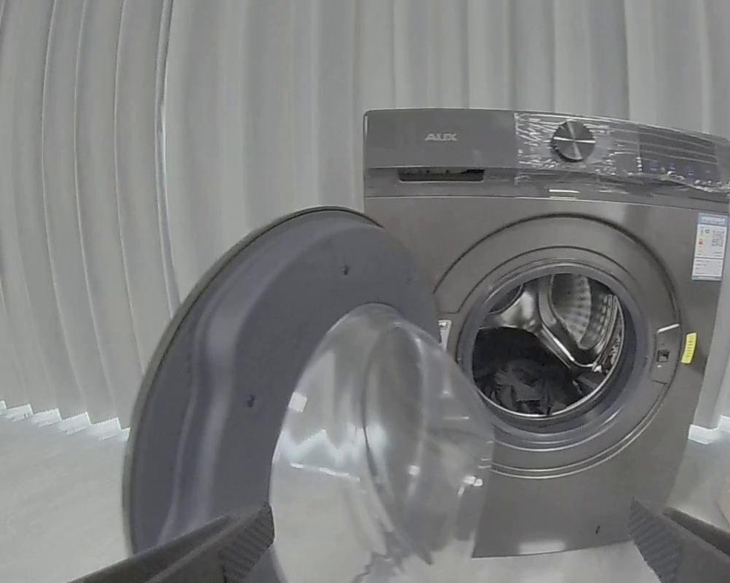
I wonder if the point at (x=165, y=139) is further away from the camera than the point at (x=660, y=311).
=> yes
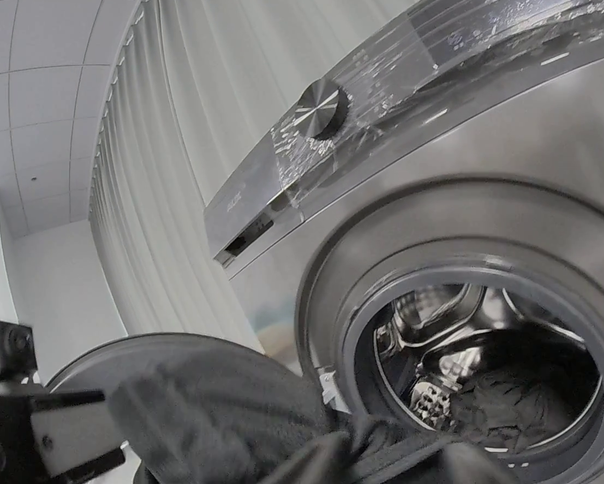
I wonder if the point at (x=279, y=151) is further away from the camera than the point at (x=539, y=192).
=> yes
